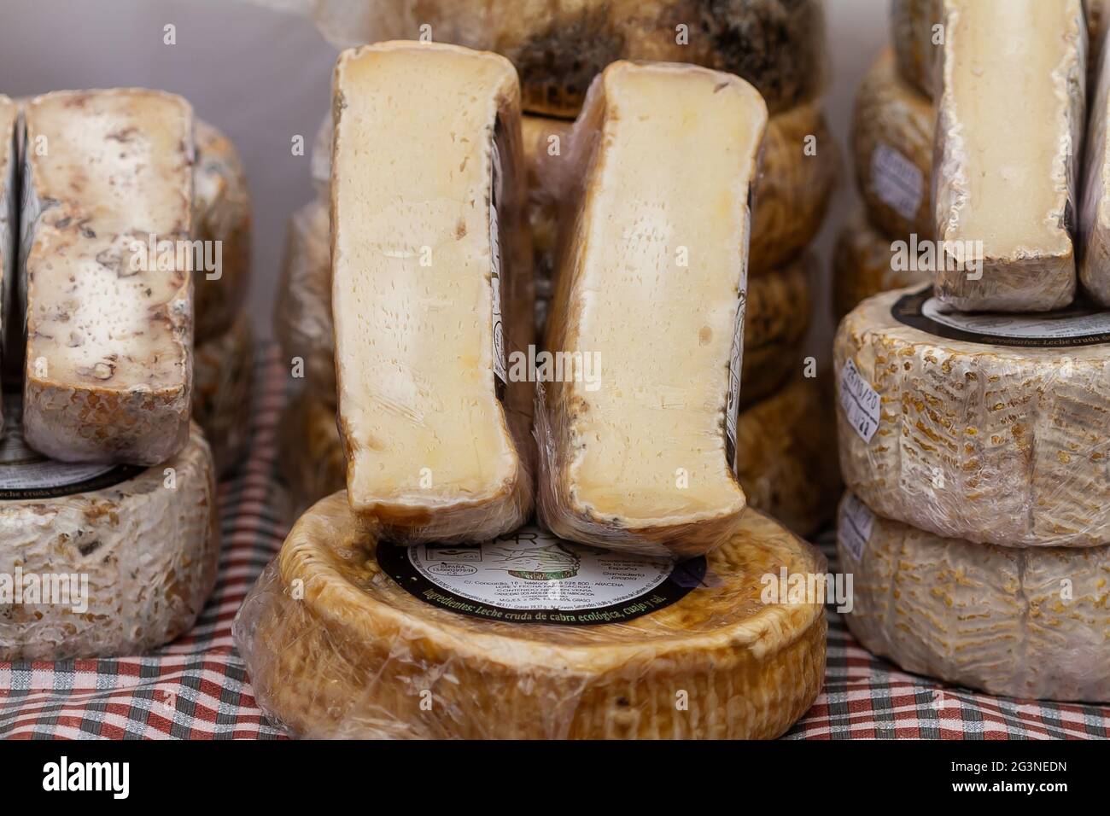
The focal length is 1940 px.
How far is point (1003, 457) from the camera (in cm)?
72.9
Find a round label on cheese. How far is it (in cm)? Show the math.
Pixel: (540, 579)
Edges: (380, 565), (698, 585)
Size in the image = √((698 − 380)² + (585 − 565)²) = 319 px
Actual size ≈ 12.0 cm
Depth = focal length × actual size ÷ size in the image = 1940 × 12.0 ÷ 319 = 73.0 cm
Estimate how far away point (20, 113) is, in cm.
82.5
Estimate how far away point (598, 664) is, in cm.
66.5
